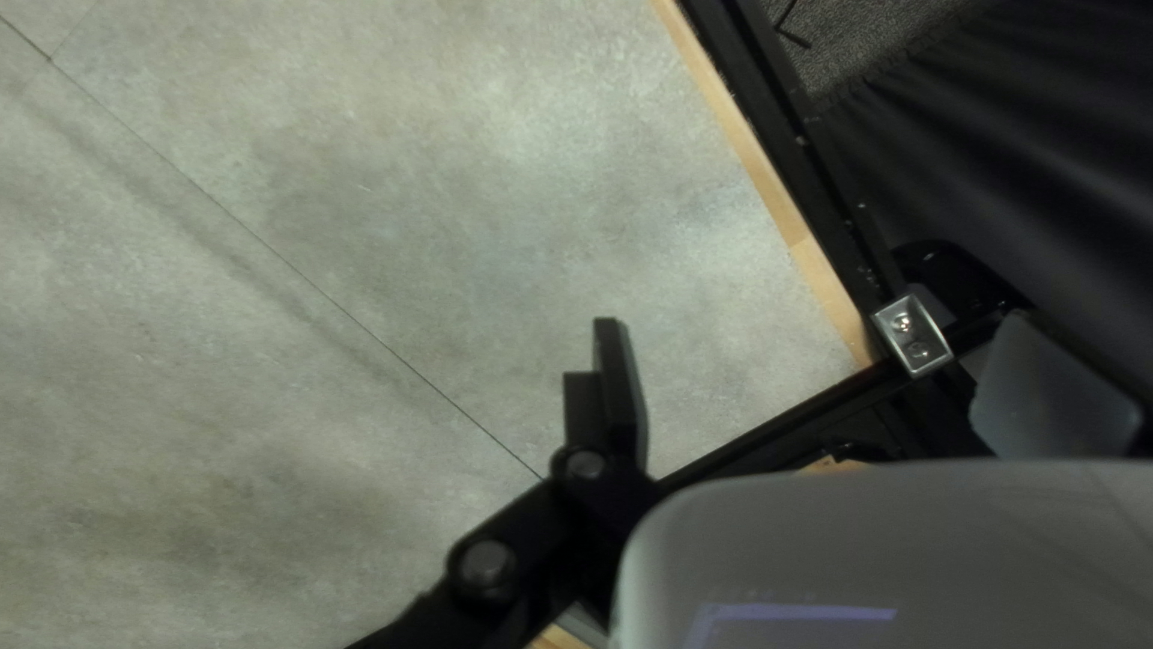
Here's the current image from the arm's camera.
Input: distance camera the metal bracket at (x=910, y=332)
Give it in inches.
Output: 11.1
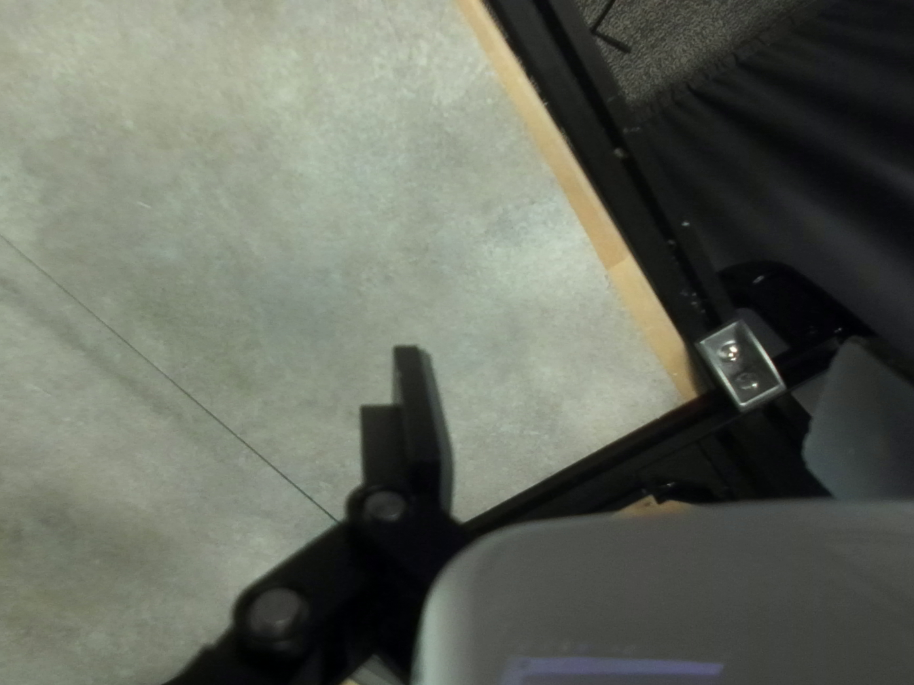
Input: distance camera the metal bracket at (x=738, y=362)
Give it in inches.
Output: 11.1
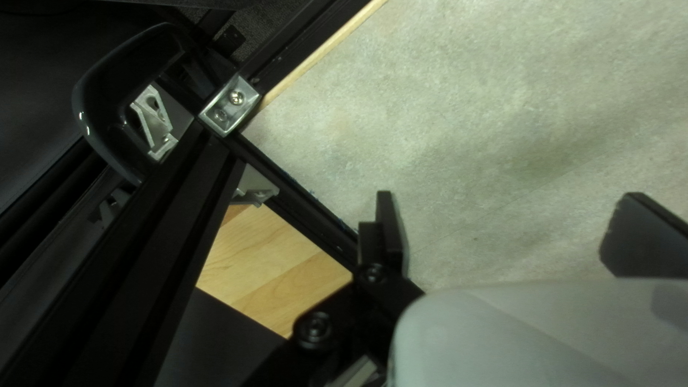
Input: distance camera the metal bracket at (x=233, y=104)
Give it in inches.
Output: 9.0
